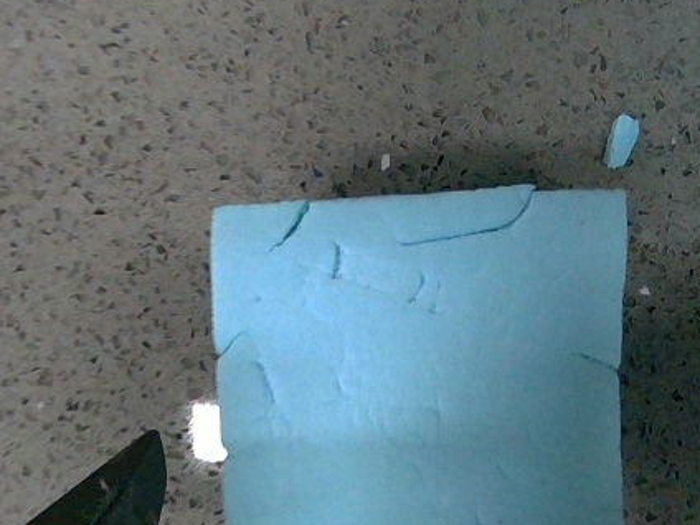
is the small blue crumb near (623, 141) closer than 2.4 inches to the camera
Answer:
No
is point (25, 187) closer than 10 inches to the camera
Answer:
Yes
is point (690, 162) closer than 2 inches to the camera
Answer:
No
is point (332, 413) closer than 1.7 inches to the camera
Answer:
No
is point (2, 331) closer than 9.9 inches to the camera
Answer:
Yes
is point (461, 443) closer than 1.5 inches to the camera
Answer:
No
